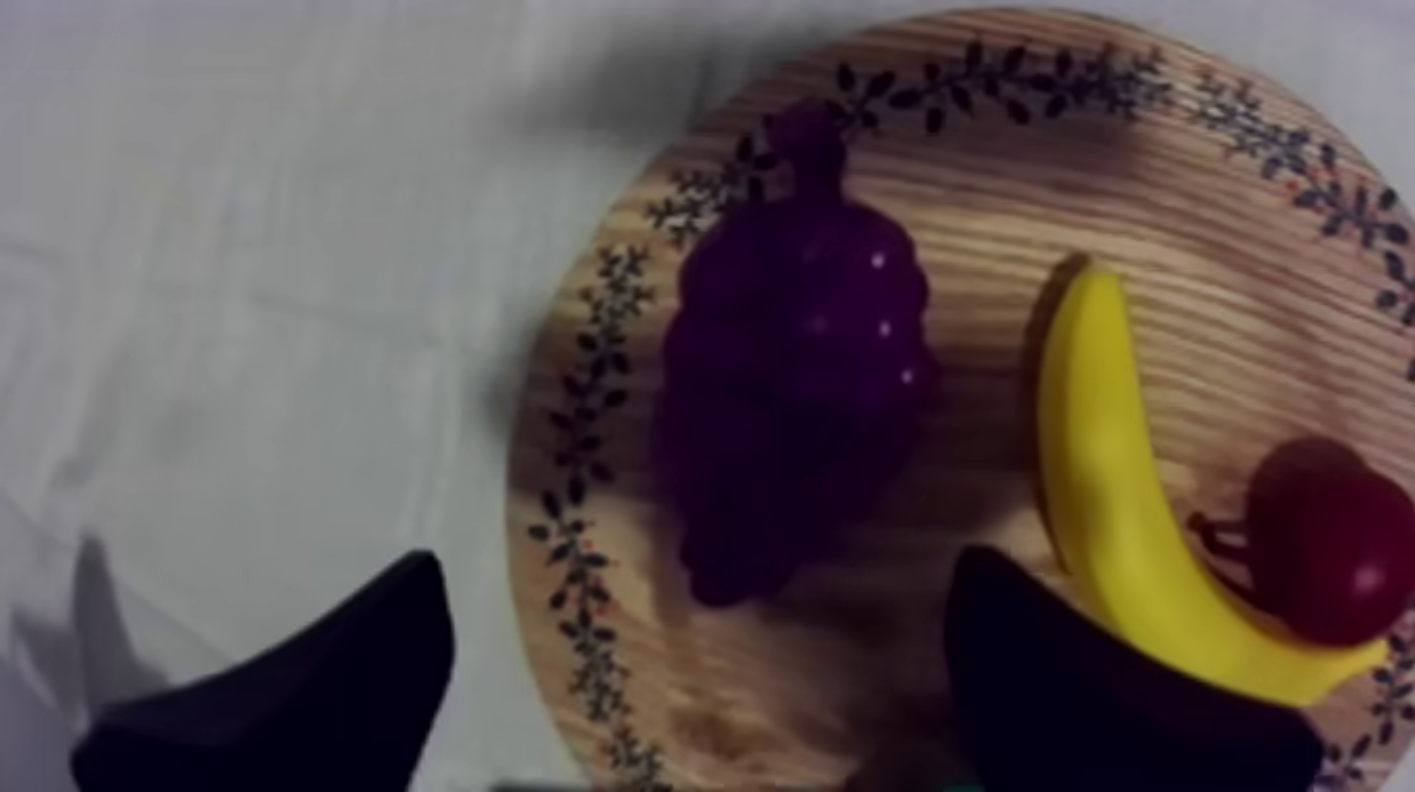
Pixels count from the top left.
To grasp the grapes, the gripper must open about 6.5 centimetres.
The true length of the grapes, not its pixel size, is 13.0 centimetres.
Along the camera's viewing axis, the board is 18.9 centimetres out.
